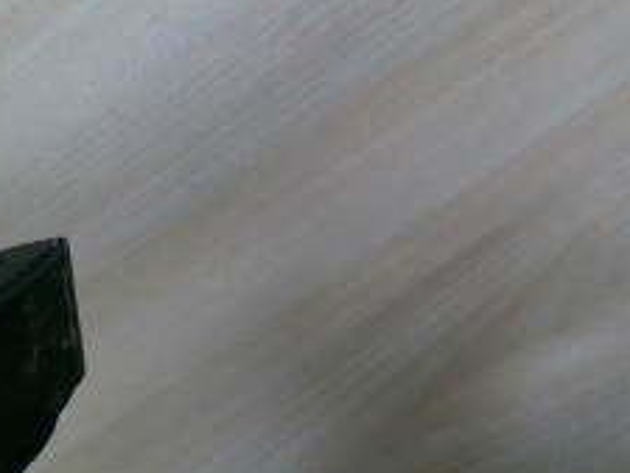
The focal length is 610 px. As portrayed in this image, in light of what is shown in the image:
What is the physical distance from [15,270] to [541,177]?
0.330ft

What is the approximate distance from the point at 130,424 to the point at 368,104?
0.090 metres

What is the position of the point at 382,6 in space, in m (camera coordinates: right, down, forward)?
(0.014, -0.048, 0.129)

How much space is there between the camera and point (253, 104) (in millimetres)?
133

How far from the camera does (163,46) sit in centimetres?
13.4

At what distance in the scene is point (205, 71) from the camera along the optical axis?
0.134 metres

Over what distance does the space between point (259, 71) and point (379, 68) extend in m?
0.026

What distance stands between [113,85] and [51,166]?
23 millimetres

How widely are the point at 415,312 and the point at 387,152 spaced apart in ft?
0.115

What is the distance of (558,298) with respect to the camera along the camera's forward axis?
5.06 inches

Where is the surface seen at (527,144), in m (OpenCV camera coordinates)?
(0.045, -0.019, 0.127)

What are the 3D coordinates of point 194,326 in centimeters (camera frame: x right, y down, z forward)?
(-2.7, 2.0, 13.7)

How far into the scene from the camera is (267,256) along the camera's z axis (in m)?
0.135

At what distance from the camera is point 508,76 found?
12.7 centimetres

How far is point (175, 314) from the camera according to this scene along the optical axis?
0.451 ft

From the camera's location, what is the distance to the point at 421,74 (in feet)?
0.423

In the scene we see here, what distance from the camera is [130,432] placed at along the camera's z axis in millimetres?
140
